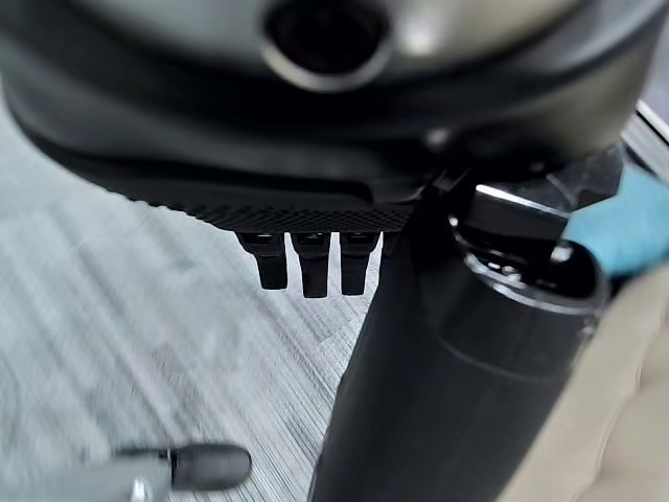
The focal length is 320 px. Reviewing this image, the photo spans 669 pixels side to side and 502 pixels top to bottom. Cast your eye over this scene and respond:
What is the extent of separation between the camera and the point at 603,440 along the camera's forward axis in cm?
43.2

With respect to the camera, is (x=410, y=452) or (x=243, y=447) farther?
(x=243, y=447)

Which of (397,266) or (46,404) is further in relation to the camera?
(46,404)

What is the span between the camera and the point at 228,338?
60.4cm

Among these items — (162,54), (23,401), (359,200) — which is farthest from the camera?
(23,401)

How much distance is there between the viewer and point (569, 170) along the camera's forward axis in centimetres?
6.4

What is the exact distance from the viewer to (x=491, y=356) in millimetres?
64

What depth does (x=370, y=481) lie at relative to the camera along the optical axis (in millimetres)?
89

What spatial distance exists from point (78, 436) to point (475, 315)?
0.701m

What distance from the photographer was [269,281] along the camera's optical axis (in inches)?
6.40

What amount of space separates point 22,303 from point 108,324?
0.150 m

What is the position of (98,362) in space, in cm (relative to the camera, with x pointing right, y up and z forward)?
(-43.9, -17.4, 55.3)

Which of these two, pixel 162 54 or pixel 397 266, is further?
pixel 397 266

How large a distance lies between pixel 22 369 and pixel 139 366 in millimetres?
180

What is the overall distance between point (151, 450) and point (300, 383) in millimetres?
259

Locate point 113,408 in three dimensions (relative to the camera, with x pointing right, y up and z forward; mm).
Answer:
(-400, -246, 534)

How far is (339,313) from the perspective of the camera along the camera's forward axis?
0.653 metres

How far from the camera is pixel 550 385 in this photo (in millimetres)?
68

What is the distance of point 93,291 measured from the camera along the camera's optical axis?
0.591m

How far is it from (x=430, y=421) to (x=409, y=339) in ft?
0.065

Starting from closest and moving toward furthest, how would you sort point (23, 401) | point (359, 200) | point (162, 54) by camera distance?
point (162, 54) → point (359, 200) → point (23, 401)

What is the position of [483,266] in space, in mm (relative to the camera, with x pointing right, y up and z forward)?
(26, -1, 61)

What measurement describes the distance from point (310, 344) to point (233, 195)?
58.5 cm
